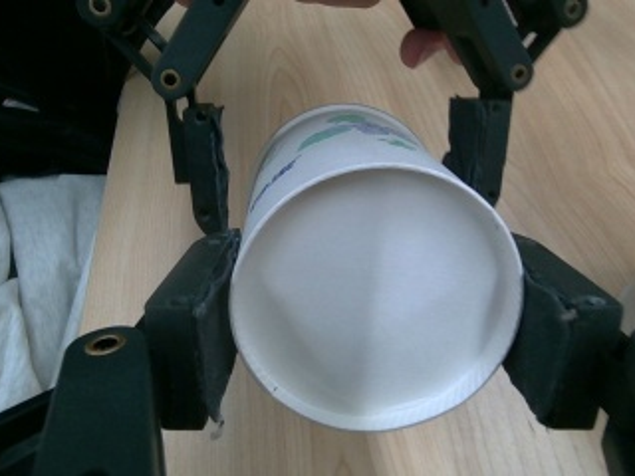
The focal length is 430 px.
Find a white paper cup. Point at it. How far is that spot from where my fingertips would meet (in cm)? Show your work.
Where the fingertips would meet: at (359, 270), depth ≈ 11.2 cm
White paper cup: at (378, 284), depth ≈ 7.9 cm
Forward = object depth − fingertip depth = 7.9 − 11.2 = -3.3 cm
Right of the fingertips ≈ 0.1 cm
Down from the fingertips ≈ 0.0 cm
Straight-line distance = √(forward² + right² + down²) = √((-3.3)² + 0.1² + 0.0²) = 3.3 cm
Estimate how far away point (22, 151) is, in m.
0.287
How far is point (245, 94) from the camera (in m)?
0.321
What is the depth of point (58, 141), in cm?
30.0
